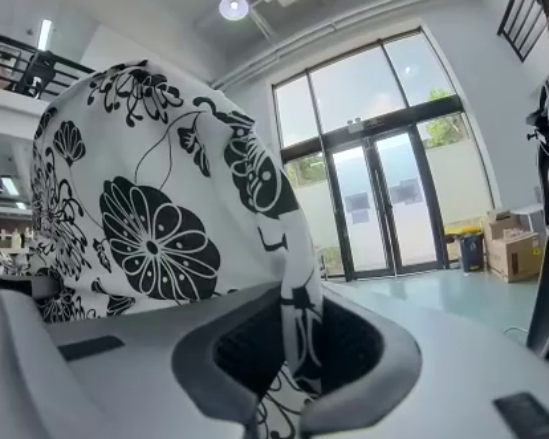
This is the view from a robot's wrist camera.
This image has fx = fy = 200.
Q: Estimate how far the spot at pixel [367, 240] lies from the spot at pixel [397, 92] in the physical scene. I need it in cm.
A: 268.2cm
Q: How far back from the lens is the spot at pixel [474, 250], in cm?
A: 196.6cm
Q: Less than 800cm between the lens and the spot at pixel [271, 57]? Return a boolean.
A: true
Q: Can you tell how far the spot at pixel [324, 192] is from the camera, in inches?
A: 138.8in
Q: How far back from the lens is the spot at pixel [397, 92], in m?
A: 2.647m
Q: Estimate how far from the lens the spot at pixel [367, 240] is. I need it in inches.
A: 123.0in
